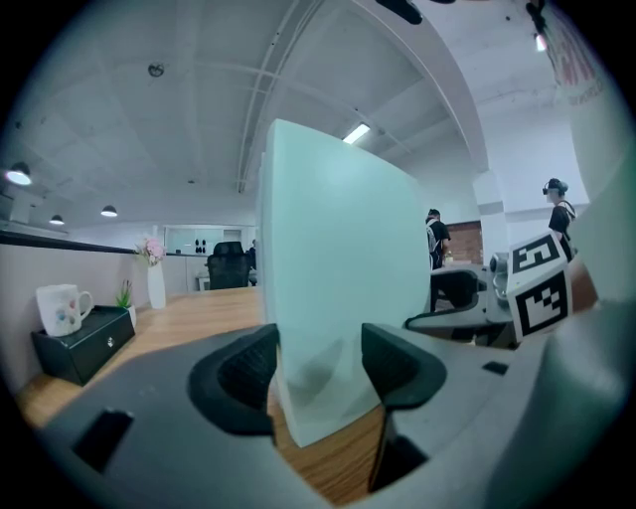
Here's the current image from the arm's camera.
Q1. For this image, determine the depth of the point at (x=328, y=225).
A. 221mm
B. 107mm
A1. B

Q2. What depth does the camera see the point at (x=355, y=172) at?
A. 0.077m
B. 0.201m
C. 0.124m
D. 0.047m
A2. C

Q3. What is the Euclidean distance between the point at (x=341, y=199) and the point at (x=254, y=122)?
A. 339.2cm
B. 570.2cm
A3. A

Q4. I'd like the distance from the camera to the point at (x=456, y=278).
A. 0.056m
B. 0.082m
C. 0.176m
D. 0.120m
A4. C

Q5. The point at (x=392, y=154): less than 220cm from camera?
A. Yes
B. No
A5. B

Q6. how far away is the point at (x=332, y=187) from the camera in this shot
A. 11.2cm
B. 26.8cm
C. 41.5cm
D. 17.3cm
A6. A

